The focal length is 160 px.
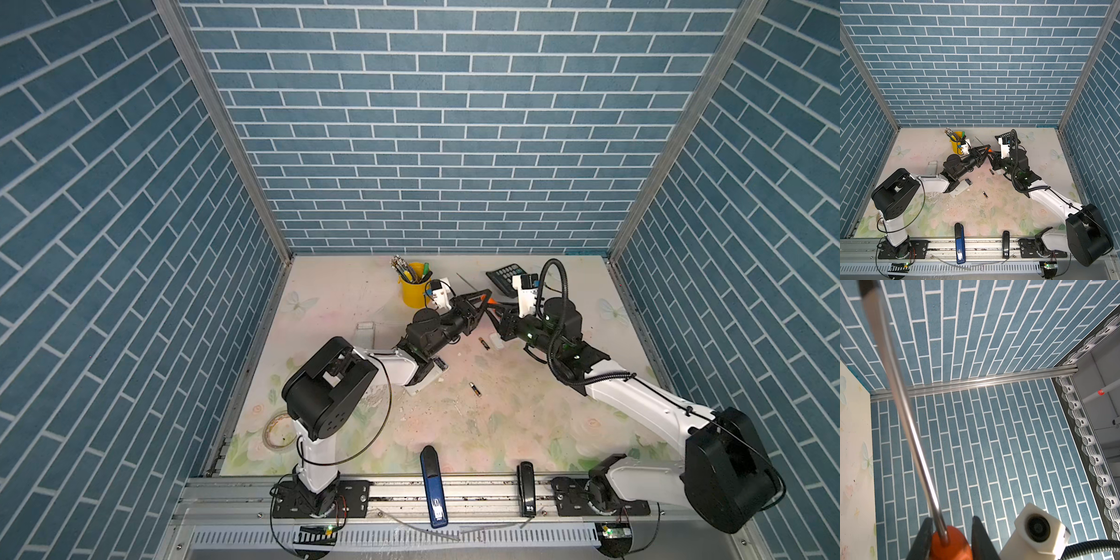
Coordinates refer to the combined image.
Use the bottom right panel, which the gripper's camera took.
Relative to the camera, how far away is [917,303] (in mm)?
371

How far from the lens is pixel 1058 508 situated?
659mm

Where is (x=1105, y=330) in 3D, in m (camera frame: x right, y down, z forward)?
(0.431, -0.291, 0.682)

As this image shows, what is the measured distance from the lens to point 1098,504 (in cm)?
70.6

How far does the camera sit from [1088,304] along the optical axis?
1.785ft

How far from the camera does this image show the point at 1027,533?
15.4cm

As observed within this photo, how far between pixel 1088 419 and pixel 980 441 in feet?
1.668

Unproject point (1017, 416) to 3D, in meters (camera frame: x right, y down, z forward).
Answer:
(0.155, -0.011, 0.744)

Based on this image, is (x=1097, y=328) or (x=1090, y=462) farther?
(x=1090, y=462)

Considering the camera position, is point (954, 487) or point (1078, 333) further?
point (1078, 333)

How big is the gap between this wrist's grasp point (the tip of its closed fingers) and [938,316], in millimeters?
463

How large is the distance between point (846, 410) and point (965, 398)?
456 mm

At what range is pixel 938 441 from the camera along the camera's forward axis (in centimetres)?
62.8

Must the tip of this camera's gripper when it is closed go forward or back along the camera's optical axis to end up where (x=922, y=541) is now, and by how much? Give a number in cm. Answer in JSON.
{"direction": "back", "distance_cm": 2.2}

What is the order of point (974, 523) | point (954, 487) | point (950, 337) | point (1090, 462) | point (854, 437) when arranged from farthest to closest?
point (1090, 462) → point (954, 487) → point (950, 337) → point (854, 437) → point (974, 523)

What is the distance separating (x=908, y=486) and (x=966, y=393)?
0.442m

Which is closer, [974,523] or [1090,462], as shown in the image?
[974,523]

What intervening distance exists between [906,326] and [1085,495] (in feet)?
2.808

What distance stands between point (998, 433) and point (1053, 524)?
54.8cm

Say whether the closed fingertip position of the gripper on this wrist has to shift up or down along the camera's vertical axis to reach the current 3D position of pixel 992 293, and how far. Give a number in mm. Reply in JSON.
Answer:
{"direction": "up", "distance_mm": 341}

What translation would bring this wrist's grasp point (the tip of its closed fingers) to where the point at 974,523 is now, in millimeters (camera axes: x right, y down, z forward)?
(15, -6, -6)

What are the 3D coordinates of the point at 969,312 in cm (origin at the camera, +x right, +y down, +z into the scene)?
(-3.3, -26.4, 43.8)

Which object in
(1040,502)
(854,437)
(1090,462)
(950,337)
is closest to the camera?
(854,437)

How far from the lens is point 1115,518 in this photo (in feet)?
2.317

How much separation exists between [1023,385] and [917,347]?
51.1 centimetres

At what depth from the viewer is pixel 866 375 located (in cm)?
52.0

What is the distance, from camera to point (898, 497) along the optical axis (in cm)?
53.3
